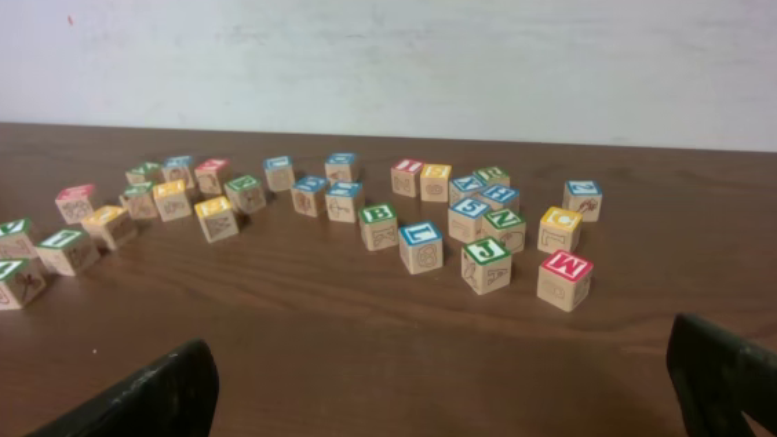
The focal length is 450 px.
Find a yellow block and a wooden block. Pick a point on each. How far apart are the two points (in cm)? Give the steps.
Yellow block: pixel (561, 218), depth ≈ 39.3 cm
Wooden block: pixel (564, 272), depth ≈ 33.2 cm
Difference in the image plane ≈ 4.1 cm
Depth difference = 39.3 - 33.2 = 6.1 cm
Straight-line distance = √(difference in the image plane² + depth difference²) = √(4.1² + 6.1²) = 7.3 cm
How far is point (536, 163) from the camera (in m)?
0.556
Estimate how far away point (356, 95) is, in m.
0.629
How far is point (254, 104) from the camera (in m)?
0.670
